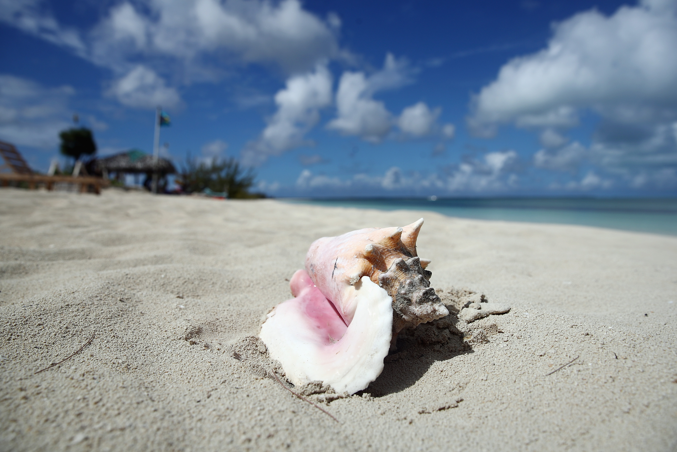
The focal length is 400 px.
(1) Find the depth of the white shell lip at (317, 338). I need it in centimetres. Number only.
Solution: 38.9
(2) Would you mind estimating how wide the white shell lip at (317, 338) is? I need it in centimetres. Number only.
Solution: 12.1
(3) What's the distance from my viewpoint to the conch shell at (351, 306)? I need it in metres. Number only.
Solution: 0.378
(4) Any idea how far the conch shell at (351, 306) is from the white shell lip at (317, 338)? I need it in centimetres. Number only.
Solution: 4.8
